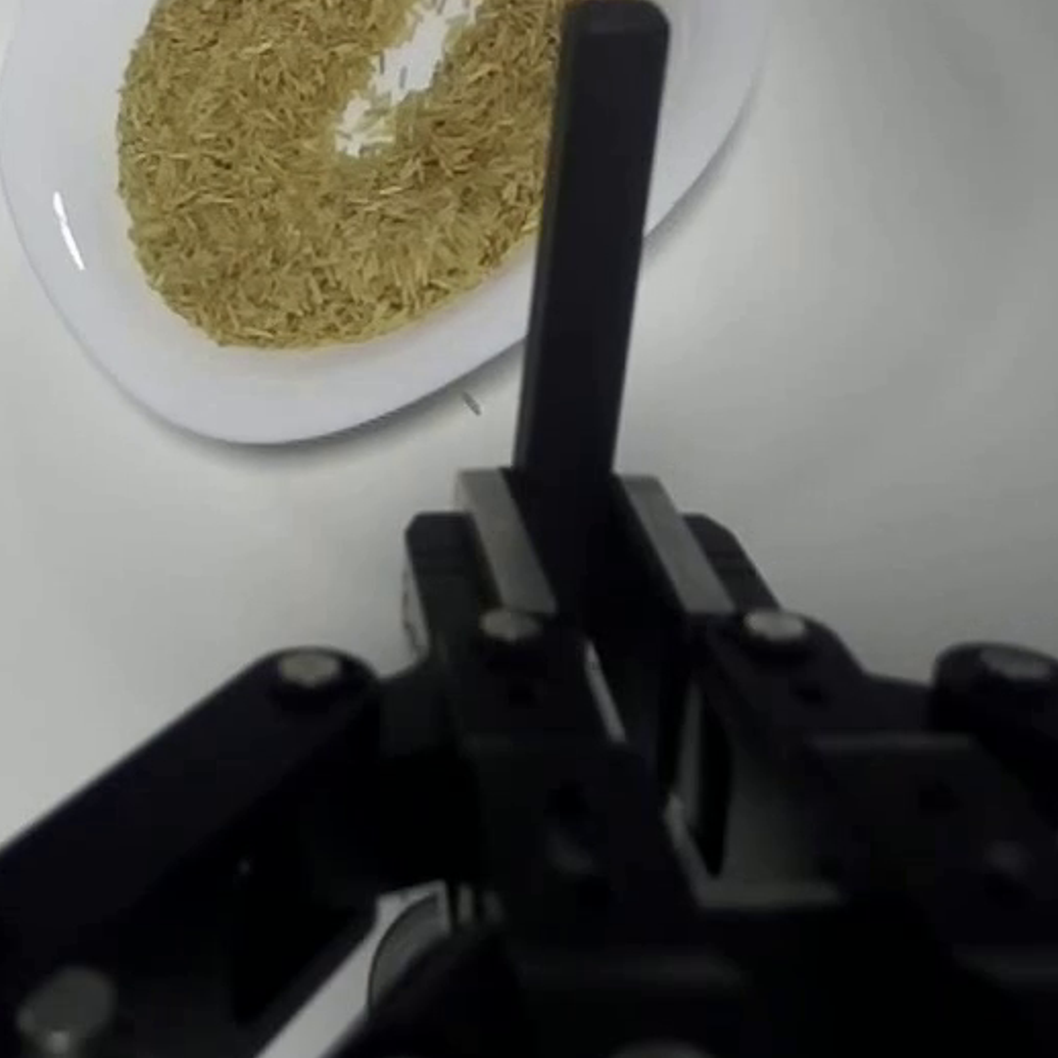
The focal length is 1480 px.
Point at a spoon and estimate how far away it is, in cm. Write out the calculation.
Position in the image: (593, 254)
Endpoints: (532, 296), (634, 308)
Size in pixels = √((634 - 532)² + (308 - 296)²) = 103 px
Real size ≈ 1.1 cm
Depth = focal length · real size / size in pixels = 1480 · 1.1 / 103 = 15.8 cm
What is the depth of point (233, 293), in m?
0.41
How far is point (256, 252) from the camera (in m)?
0.41
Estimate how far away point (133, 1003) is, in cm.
9.2
